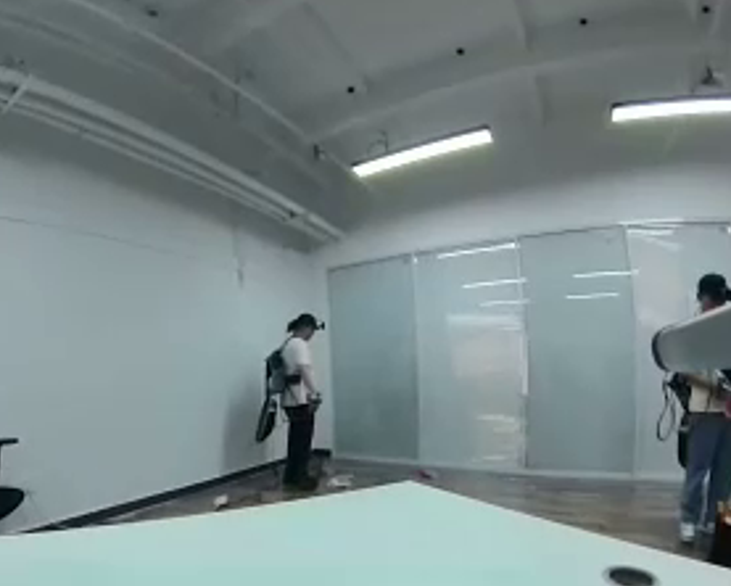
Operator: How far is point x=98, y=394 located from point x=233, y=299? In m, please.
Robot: Best guess: 1.71 m.
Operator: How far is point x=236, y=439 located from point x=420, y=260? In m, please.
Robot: Best guess: 2.77 m.
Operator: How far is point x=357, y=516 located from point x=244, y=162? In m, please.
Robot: Best guess: 3.95 m.
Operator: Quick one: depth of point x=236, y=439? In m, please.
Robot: Around 3.43 m.
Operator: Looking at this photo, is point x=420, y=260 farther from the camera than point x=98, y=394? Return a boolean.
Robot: True
